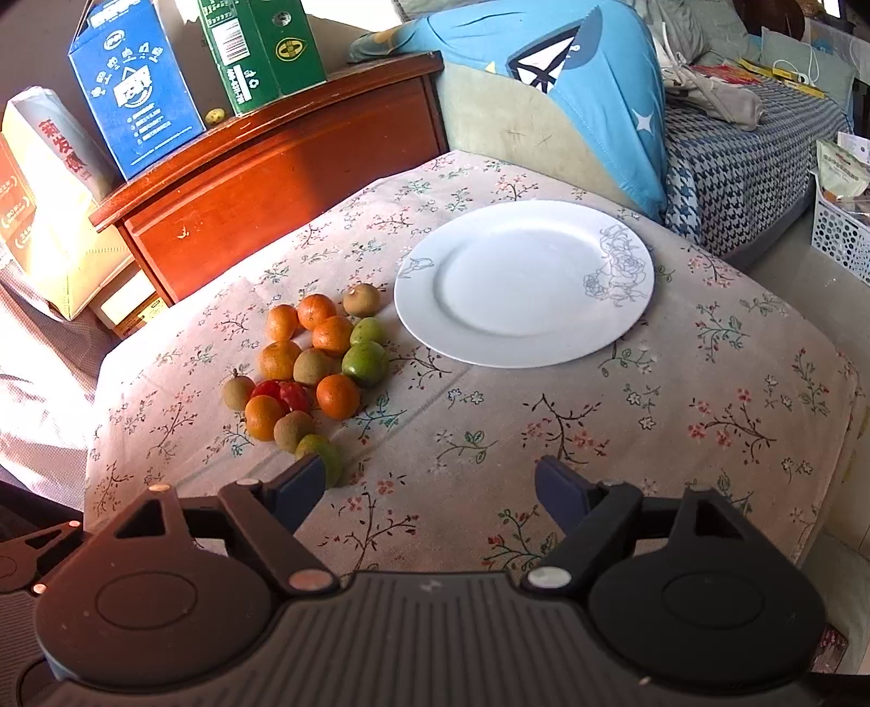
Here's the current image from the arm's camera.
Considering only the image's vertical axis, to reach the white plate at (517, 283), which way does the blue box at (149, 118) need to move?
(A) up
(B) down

(B)

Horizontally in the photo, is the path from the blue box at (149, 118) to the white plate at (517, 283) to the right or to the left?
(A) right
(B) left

(A)

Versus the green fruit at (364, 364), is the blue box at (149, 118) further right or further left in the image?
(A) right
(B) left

(B)

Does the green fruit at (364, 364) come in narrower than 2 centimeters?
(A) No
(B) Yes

(A)

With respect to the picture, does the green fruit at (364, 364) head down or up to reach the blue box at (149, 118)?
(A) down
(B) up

(B)

